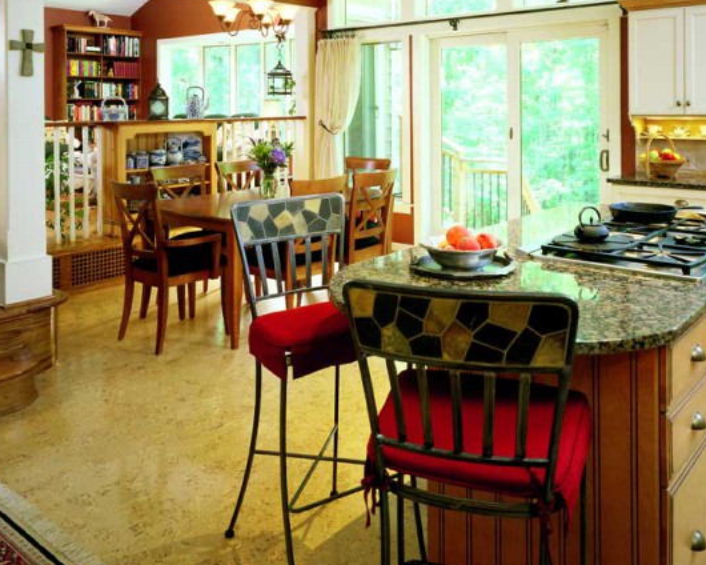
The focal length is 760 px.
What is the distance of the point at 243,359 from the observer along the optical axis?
14.5 ft

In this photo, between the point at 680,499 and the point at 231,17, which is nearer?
the point at 680,499

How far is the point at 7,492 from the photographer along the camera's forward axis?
9.29ft

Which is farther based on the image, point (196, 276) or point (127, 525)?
point (196, 276)

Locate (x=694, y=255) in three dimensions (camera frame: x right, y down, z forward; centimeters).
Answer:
(101, -8, 221)

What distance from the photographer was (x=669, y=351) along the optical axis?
5.23ft

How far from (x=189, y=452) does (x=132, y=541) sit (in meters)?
0.67

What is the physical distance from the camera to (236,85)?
11194 mm

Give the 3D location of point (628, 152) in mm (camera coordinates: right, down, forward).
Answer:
(2220, -1048, 6057)

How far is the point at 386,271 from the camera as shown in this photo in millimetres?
2213

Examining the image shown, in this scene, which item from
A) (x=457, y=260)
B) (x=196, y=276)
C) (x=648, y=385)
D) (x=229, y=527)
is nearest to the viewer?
(x=648, y=385)

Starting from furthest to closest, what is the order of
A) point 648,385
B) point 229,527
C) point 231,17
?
point 231,17 → point 229,527 → point 648,385

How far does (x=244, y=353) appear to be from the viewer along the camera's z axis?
4.52m

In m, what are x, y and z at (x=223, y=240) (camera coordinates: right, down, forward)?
(-0.82, -0.27, 4.83)

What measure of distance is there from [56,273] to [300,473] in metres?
3.78

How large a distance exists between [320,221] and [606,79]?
4.45m

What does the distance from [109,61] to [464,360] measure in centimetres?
1180

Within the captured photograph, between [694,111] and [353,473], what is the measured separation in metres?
3.87

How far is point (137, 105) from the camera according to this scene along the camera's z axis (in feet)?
39.8

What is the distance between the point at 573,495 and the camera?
4.92 ft

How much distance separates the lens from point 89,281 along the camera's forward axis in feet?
20.2

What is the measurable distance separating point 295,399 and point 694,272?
218 cm

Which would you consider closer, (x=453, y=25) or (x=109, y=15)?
(x=453, y=25)
